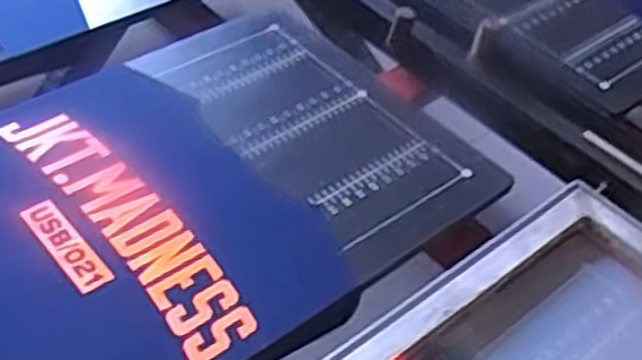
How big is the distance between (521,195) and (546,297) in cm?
14.2

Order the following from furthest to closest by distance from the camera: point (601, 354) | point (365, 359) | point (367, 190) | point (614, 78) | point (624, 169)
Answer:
point (614, 78) > point (624, 169) > point (367, 190) > point (601, 354) > point (365, 359)

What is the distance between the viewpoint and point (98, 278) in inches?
27.89

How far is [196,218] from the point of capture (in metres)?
0.797

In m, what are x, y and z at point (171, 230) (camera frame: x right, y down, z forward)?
(-0.144, 0.048, 0.763)

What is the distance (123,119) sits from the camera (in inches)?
34.04

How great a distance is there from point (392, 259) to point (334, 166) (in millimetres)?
125

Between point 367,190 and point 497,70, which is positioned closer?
point 367,190

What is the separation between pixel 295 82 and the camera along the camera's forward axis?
3.130 ft

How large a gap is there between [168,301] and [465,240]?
1.026ft

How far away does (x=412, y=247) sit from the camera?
2.676ft

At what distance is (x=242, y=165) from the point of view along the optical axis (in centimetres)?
84.6

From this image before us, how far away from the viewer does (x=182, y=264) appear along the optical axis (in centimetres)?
74.1

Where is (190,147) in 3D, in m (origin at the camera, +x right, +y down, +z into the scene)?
(-0.140, -0.035, 0.855)

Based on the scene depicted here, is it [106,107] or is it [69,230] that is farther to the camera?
[106,107]

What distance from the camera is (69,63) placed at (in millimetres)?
936

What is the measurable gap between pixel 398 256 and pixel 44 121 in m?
0.392

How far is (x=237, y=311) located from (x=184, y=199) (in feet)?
0.482

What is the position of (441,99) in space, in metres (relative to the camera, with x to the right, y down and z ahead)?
(0.142, -0.097, 0.991)

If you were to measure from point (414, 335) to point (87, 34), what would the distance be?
0.519 meters

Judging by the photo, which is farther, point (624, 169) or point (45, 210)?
point (624, 169)

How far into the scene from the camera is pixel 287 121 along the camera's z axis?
2.964 feet

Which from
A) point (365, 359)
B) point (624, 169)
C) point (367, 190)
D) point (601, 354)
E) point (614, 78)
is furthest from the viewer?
point (614, 78)
